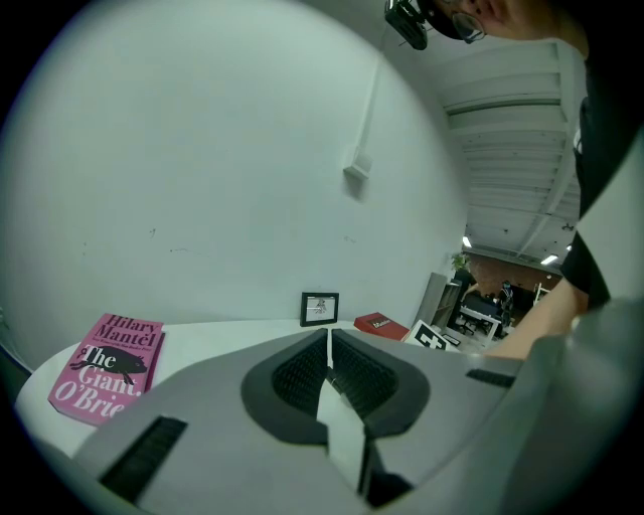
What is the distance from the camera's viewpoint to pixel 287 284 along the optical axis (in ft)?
1.522

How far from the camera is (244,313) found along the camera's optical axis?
40.7cm

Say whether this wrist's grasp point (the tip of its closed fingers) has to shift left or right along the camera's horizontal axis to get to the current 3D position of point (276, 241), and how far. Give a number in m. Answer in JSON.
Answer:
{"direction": "left", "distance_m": 0.144}

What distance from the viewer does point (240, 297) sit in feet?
1.296

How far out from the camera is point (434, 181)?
0.849 meters

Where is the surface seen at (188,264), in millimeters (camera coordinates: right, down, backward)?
(-342, 18, -308)

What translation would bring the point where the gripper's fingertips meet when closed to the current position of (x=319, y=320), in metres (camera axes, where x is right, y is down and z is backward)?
(-0.025, 0.172, -0.404)

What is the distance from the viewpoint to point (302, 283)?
0.491 metres

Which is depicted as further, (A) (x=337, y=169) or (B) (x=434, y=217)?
(B) (x=434, y=217)

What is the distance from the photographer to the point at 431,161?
79.5 cm

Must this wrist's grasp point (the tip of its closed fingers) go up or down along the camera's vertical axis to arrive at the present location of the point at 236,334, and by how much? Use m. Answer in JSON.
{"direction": "down", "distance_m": 0.151}

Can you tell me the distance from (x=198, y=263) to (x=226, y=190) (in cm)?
19.7

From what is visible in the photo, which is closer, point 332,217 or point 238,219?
point 238,219

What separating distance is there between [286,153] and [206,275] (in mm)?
396

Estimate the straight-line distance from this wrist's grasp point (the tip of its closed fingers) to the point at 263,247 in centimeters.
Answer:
35.2

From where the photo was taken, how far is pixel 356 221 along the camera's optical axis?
55.5cm

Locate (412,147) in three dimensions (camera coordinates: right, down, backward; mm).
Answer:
(482, -604, -658)

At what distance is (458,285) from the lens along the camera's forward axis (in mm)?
1408

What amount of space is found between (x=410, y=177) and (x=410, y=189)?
0.214ft

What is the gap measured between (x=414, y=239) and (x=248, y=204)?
859 mm

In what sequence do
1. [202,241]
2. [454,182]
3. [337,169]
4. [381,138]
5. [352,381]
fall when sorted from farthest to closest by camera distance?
[454,182], [381,138], [337,169], [202,241], [352,381]

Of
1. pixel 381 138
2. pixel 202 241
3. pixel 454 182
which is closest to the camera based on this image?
pixel 202 241

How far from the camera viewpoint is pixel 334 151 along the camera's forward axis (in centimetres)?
44.5

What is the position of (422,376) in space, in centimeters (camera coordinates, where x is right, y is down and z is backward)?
(4.2, 5.1, -4.8)

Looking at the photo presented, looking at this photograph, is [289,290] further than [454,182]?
No

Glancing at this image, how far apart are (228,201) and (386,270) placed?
2.316 feet

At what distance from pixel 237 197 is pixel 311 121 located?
0.329 meters
